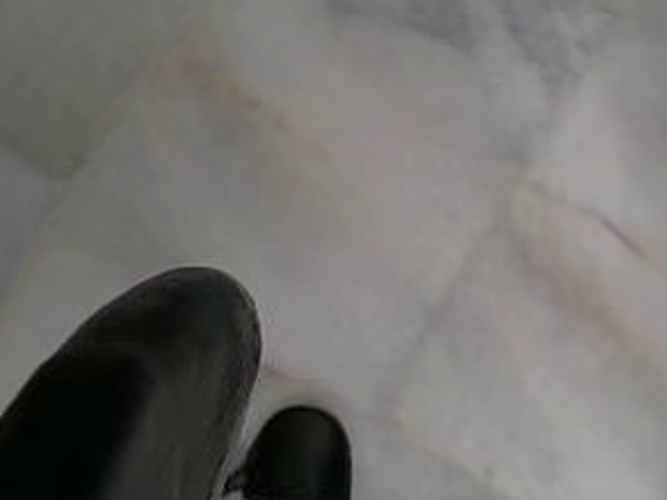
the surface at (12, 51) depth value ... 677 millimeters
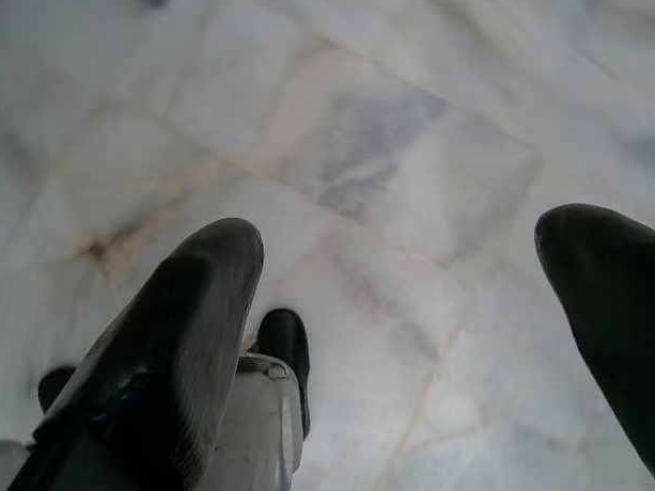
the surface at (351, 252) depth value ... 657 millimeters
